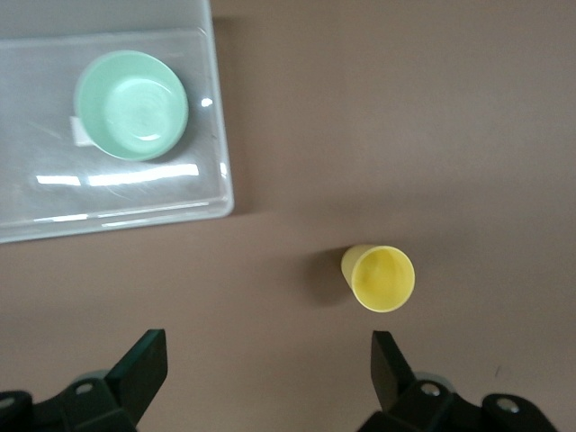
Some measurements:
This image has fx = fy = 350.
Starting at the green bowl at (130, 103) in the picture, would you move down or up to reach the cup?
down
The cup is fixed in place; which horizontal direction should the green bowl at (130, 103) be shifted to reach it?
right
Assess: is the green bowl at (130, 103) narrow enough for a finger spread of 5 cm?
no
